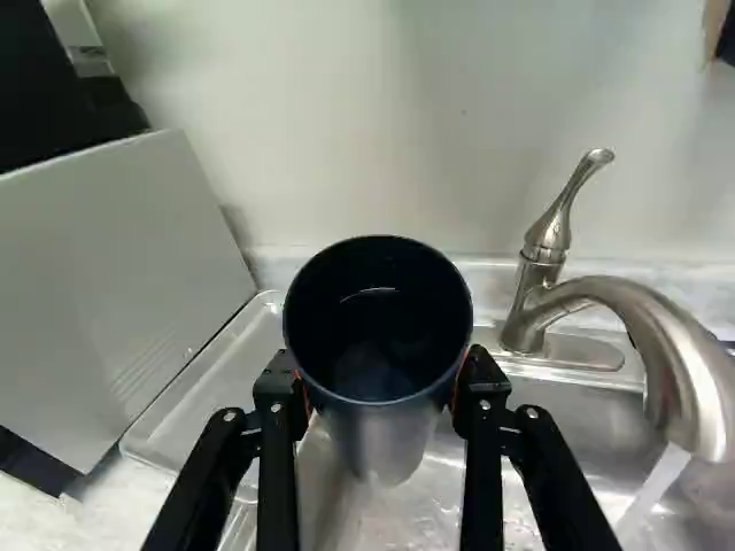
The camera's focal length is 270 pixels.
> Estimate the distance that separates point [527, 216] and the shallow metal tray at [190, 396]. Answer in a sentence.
Point [527, 216] and the shallow metal tray at [190, 396] sit about 563 millimeters from each other.
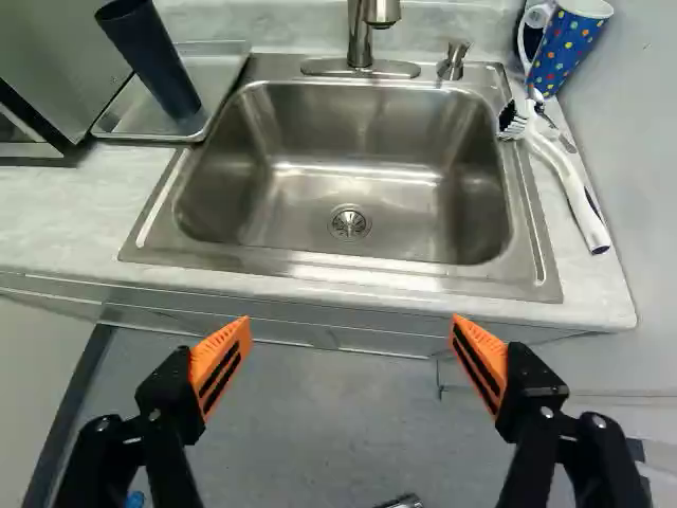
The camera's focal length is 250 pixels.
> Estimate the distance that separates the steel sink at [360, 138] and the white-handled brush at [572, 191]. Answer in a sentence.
The steel sink at [360, 138] and the white-handled brush at [572, 191] sit about 451 millimeters from each other.
